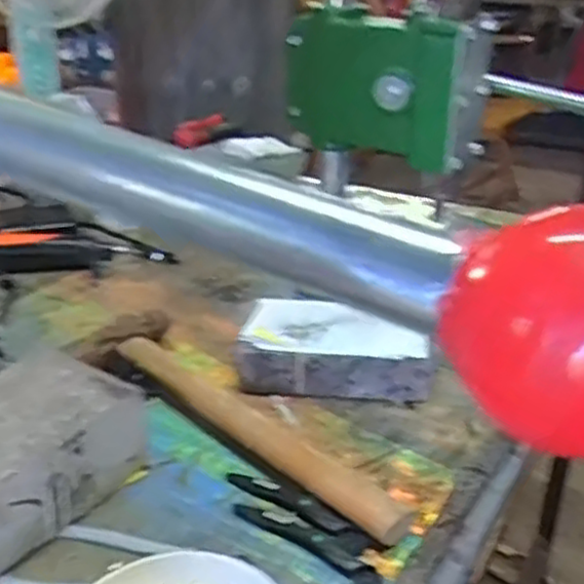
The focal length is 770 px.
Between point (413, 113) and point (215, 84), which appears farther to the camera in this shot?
point (215, 84)

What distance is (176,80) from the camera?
68.63 inches

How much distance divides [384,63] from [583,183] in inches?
89.06

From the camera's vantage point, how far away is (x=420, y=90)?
66.0 cm

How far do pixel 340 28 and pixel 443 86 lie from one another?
0.108 meters

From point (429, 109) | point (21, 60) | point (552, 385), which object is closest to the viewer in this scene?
point (552, 385)

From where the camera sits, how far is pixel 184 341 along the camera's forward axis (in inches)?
27.30

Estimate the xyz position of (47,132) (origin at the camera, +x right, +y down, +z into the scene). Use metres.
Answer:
(-0.315, -0.205, 1.009)

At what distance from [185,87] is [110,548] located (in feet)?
4.712

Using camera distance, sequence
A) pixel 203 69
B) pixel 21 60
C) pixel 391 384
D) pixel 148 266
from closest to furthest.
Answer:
pixel 391 384 → pixel 148 266 → pixel 21 60 → pixel 203 69

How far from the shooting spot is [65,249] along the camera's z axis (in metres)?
0.798

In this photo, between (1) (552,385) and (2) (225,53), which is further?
(2) (225,53)

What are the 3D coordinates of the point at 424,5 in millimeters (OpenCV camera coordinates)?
(110, -236, 642)

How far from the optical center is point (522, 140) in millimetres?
2468

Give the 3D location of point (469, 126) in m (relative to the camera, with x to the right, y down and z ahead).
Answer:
(0.160, -0.149, 0.696)

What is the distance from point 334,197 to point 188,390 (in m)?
0.306

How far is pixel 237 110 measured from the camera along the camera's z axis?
182.2 centimetres

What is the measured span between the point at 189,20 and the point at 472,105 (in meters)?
1.171

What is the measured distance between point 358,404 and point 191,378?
132mm

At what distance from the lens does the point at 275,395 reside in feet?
1.975

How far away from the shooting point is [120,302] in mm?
747

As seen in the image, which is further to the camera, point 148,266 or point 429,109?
point 148,266

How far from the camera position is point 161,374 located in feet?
1.979
